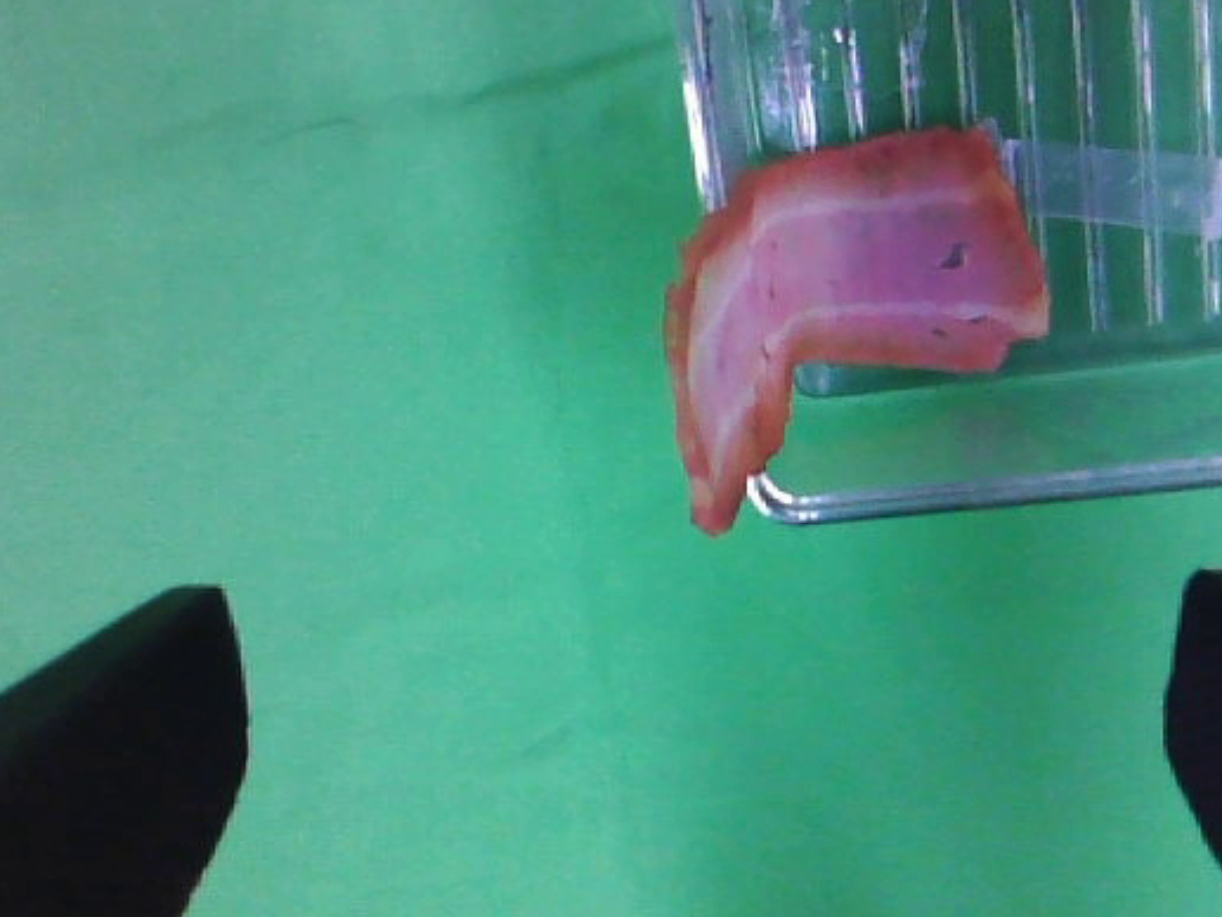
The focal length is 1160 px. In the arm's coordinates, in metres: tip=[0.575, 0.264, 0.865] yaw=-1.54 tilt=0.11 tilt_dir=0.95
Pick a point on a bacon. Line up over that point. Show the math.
Bacon: pixel (880, 251)
Spot straight below the gripper: (724, 497)
Offset right in the picture ~ 0.026 m
Offset up in the picture ~ 0.017 m
Picture right, in the arm's axes = (cos(yaw), sin(yaw)) = (cos(-1.54), sin(-1.54)) = (0.031, -1.000)
Picture up, in the arm's axes = (-sin(yaw), cos(yaw)) = (1.000, 0.031)
Move = offset right * picture right + offset up * picture up = 0.026 * (0.031, -1.000) + 0.017 * (1.000, 0.031) = (0.018, -0.025) m
Goal = tip + move = (0.575, 0.264) + (0.018, -0.025) = (0.593, 0.239) m
Length of the move = sqrt(0.018**2 + (-0.025)**2) = 0.031 m
Lined up before moving (within 0.02 m)? 0.031 >= 0.02, so no
